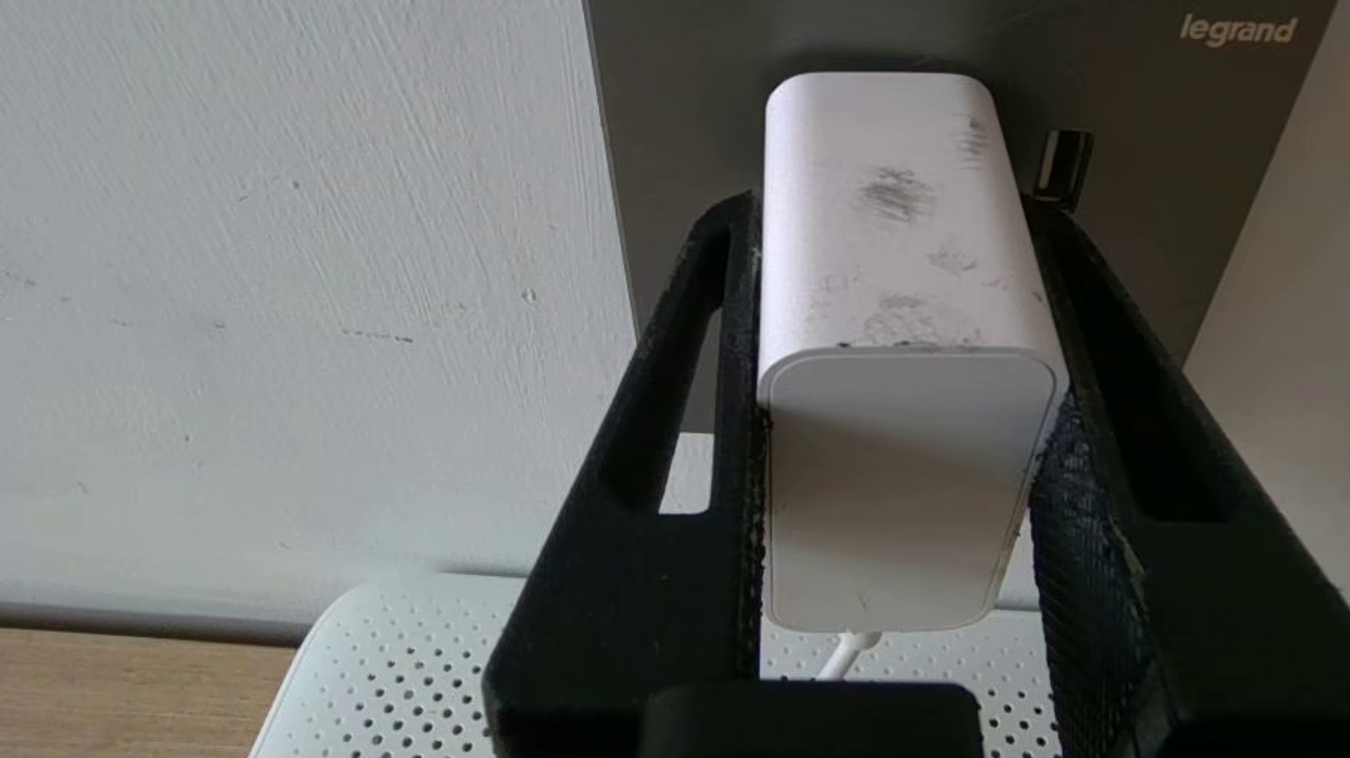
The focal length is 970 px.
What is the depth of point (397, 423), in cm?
18.4
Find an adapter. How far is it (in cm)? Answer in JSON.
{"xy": [906, 311], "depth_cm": 9.1}
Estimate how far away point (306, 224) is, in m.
0.150
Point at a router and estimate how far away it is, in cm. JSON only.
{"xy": [398, 670], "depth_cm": 20.5}
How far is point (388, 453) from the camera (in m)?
0.192
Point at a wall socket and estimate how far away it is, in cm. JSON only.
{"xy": [1185, 149], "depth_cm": 11.8}
